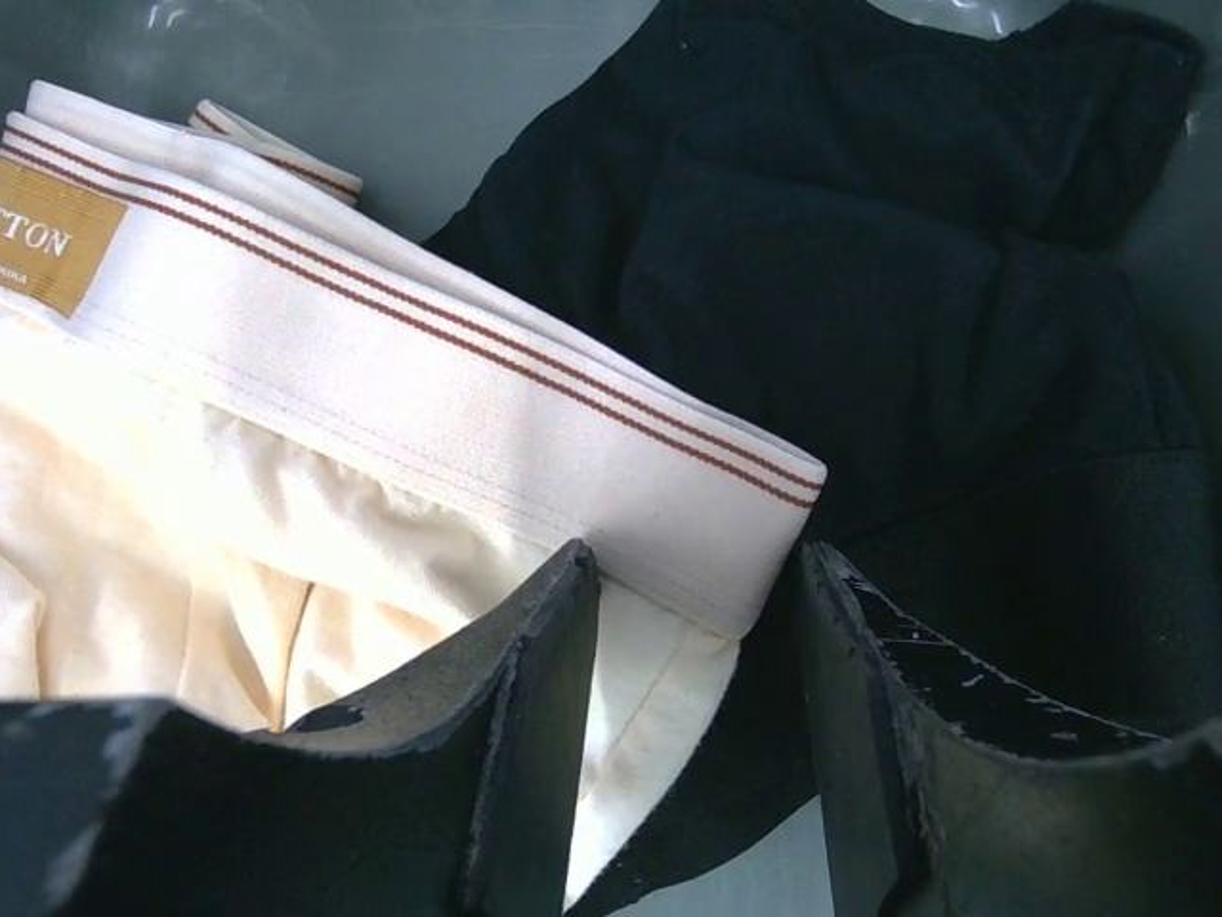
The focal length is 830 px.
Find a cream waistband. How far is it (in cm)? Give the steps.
Position in the image: (258, 300)
Edge pixels: (119, 224), (783, 557)
Apparent span = √((783 - 119)² + (557 - 224)²) = 743 px
Actual span ≈ 13.6 cm
Depth = focal length × actual span / apparent span = 830 × 13.6 / 743 = 15.2 cm
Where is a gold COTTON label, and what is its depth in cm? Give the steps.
Position in the image: (44, 224)
Edge pixels: (18, 291), (61, 181)
Apparent span = √((61 - 18)² + (291 - 181)²) = 118 px
Actual span ≈ 2.3 cm
Depth = focal length × actual span / apparent span = 830 × 2.3 / 118 = 16.2 cm
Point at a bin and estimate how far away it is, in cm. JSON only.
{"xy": [400, 85], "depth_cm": 18.8}
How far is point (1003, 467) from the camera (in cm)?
13.5
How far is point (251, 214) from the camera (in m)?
0.150
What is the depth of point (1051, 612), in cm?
12.6
